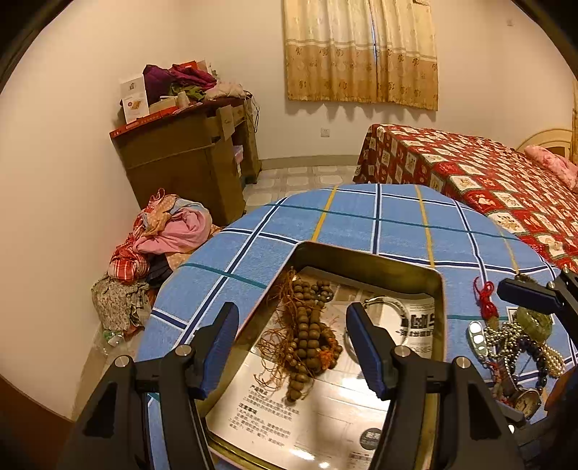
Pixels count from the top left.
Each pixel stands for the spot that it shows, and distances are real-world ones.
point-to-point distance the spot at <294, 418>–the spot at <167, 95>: 1.5 m
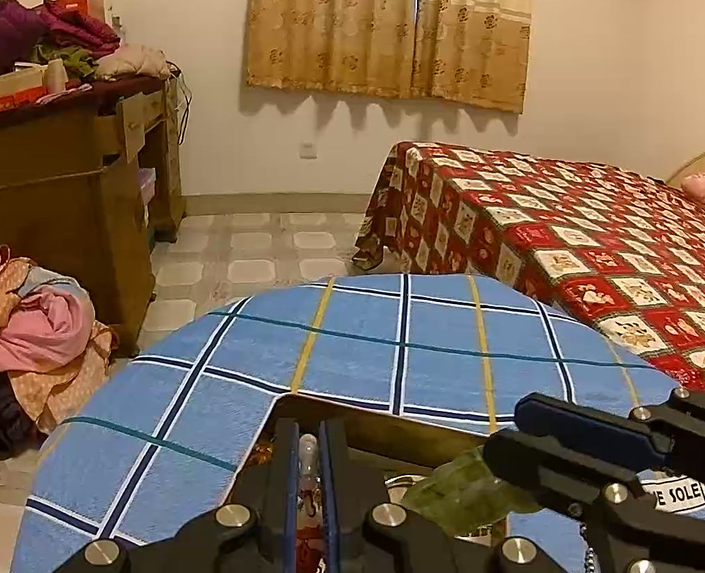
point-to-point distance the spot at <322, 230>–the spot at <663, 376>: 1.9 m
